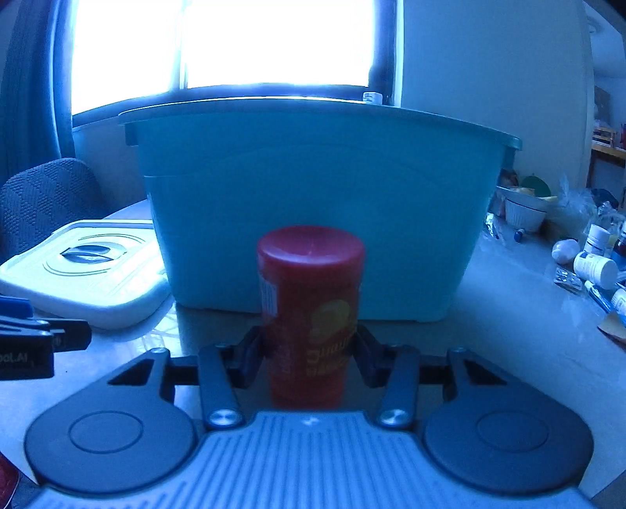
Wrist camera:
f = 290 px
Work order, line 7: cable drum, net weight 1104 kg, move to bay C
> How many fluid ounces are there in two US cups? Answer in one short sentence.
Two US cups hold 16 US fluid ounces.
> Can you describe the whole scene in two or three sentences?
A dark gripper reaches toward a red canister standing on a table in front of a large teal plastic bin. A white lid-like item with a recessed handle lies to the left, and small bottles and other clutter sit to the right. Bright light comes through a window behind the bin.
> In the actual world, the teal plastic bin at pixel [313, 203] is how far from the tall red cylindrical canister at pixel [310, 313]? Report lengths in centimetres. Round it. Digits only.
10
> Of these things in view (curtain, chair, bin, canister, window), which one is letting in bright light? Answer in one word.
Window
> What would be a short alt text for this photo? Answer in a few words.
Gripper around a red canister
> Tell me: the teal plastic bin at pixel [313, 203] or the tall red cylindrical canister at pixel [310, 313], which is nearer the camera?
tall red cylindrical canister
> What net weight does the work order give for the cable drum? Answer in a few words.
1104 kg
